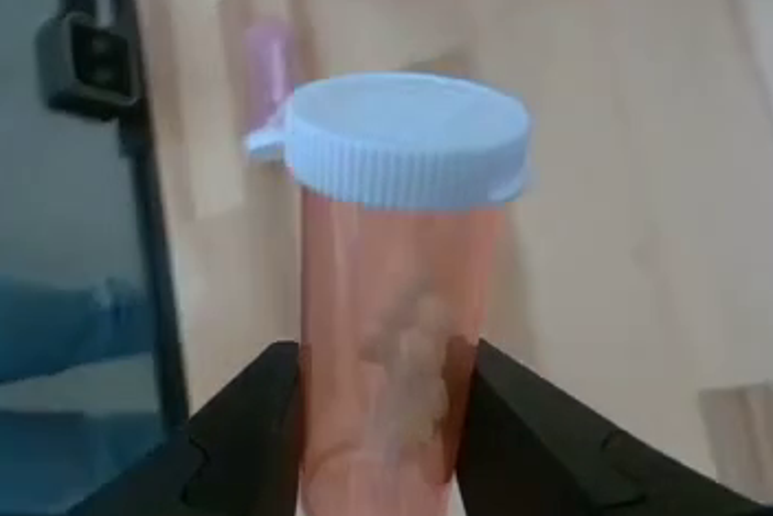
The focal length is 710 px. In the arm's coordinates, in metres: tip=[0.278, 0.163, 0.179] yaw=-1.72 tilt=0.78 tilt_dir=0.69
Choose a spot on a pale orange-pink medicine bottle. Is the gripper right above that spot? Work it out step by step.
Pale orange-pink medicine bottle: pixel (387, 378)
Spot straight below the gripper: (635, 356)
Gap right in the image ≈ 0.015 m, after correcting for the viewing angle (in raw pixels, the point is left of the landing spot)
Gap up in the image ≈ 0.000 m
Image right, in the arm's axes = (cos(yaw), sin(yaw)) = (cos(-1.72), sin(-1.72)) = (-0.149, -0.989)
Image up, in the arm's axes = (-sin(yaw), cos(yaw)) = (0.989, -0.149)
Move = gap right × image right + gap up × image up = 0.015 × (-0.149, -0.989) + 0.000 × (0.989, -0.149) = (-0.002, -0.015) m
New position = tip + move = (0.278, 0.163) + (-0.002, -0.015) = (0.276, 0.148) m
Distance to move = √((-0.002)² + (-0.015)²) = 0.015 m
Lined up (within 0.02 m)? 0.015 < 0.02, so yes
